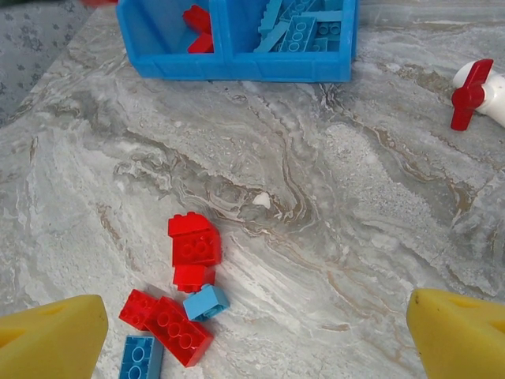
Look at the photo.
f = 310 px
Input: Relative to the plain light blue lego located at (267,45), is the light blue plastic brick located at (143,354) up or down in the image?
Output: Down.
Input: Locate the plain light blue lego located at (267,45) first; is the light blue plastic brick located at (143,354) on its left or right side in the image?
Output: Left.
